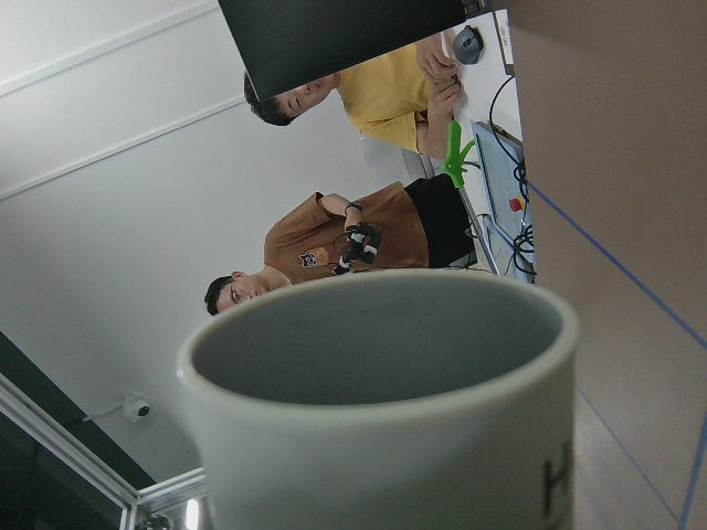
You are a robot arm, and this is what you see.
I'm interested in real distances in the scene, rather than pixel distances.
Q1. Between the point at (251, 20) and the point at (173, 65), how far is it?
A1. 194 centimetres

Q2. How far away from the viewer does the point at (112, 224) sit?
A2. 272 centimetres

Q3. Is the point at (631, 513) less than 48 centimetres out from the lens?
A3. no

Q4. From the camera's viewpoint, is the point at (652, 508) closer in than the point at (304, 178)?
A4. yes

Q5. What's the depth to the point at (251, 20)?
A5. 68 centimetres

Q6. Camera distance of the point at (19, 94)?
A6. 231 centimetres

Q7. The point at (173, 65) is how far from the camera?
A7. 238 centimetres

